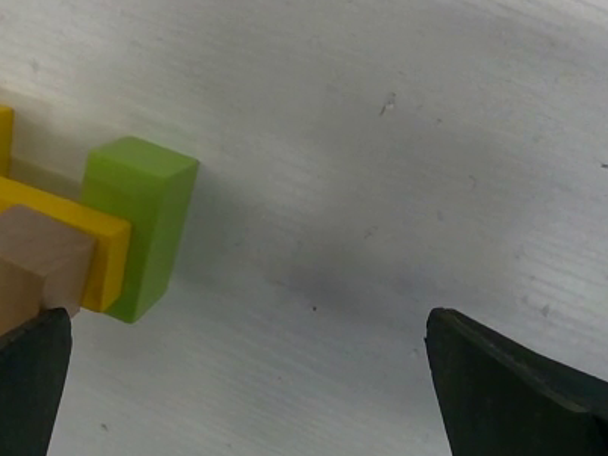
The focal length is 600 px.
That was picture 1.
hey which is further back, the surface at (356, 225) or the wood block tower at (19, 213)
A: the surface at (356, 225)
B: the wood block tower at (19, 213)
A: the surface at (356, 225)
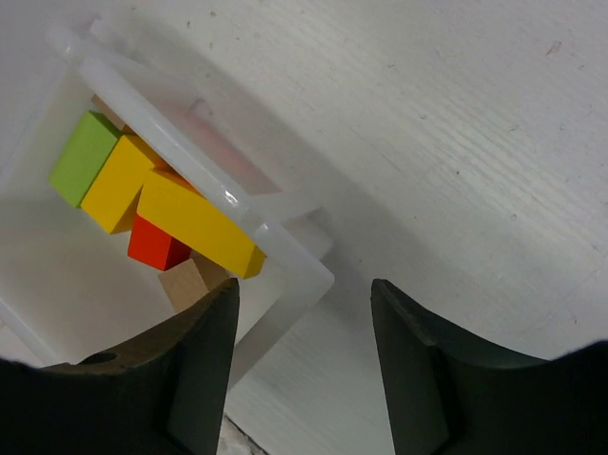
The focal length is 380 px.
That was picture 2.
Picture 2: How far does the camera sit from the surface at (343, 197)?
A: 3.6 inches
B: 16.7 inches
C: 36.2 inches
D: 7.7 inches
D: 7.7 inches
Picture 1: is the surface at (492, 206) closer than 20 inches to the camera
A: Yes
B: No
A: Yes
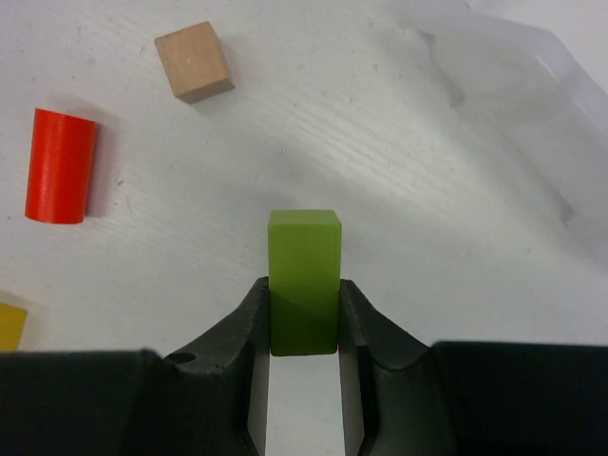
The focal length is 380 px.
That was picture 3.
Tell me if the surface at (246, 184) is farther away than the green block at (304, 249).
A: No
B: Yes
B: Yes
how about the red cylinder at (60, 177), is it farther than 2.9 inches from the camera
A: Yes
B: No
A: Yes
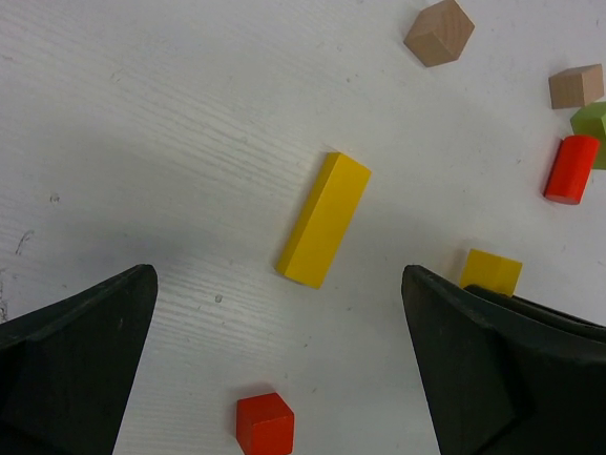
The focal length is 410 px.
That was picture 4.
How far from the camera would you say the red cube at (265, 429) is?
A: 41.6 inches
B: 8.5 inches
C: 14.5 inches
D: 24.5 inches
B: 8.5 inches
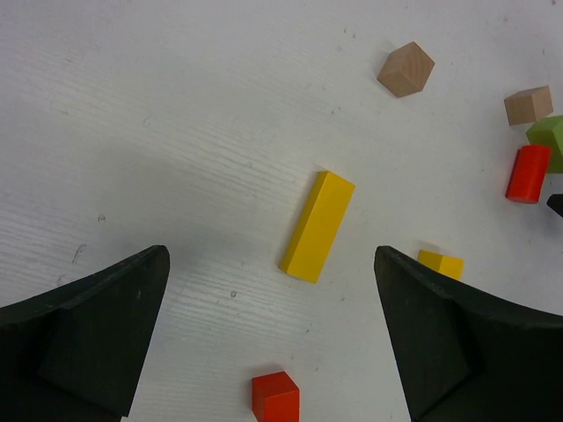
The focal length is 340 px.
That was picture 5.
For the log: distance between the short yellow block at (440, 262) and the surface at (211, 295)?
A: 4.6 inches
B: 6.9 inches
B: 6.9 inches
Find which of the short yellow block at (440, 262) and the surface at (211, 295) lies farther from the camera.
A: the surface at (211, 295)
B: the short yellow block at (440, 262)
B: the short yellow block at (440, 262)
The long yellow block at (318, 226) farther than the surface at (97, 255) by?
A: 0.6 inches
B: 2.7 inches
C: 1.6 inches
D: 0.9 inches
C: 1.6 inches
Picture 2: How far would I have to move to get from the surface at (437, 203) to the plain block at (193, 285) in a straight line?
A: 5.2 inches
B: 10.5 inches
A: 5.2 inches
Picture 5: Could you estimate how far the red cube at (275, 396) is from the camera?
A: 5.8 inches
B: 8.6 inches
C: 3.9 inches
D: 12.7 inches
B: 8.6 inches
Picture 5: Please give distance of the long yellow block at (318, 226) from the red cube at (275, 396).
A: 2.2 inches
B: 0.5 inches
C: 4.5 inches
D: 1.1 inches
C: 4.5 inches
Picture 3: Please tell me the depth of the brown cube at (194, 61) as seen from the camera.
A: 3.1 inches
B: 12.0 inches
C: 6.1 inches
C: 6.1 inches
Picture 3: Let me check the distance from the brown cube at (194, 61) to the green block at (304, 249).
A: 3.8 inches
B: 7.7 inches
A: 3.8 inches
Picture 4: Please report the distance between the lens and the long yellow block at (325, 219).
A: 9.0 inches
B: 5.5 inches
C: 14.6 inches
A: 9.0 inches
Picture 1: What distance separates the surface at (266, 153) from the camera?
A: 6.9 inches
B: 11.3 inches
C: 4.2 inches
A: 6.9 inches
